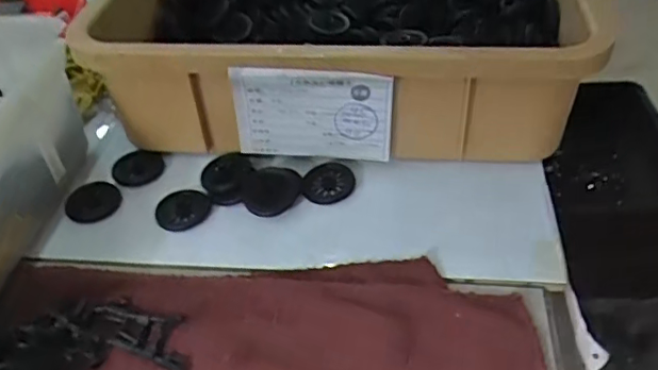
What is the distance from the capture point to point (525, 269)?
19.15 inches

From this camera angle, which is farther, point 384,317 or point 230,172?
point 230,172

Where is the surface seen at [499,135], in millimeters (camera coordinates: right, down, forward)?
(128, -37, 464)

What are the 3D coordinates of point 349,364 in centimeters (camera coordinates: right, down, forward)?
(1.1, 9.8, 33.8)

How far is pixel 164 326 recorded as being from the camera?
0.357 meters

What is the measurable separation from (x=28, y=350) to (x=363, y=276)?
0.194 meters

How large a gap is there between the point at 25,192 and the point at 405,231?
10.55 inches

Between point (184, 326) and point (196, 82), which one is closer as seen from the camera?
point (184, 326)

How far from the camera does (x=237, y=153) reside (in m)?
0.465

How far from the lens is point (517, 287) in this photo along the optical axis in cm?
37.1

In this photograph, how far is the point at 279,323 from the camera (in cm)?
35.7

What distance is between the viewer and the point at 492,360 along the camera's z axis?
32.9 centimetres

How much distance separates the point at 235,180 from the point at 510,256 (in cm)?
21.9

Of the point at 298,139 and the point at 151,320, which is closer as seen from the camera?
the point at 151,320

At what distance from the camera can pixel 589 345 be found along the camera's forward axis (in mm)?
357

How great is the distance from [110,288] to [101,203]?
3.25 inches

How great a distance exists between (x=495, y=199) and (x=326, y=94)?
0.144 m

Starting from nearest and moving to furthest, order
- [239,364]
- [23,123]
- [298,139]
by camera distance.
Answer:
[239,364]
[23,123]
[298,139]

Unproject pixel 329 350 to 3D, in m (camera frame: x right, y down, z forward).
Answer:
(0.000, 0.092, 0.345)

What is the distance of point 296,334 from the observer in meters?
0.350

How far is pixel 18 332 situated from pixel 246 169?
18.2 centimetres

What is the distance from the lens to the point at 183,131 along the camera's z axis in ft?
1.467

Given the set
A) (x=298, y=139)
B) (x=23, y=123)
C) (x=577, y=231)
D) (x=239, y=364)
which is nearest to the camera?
(x=239, y=364)
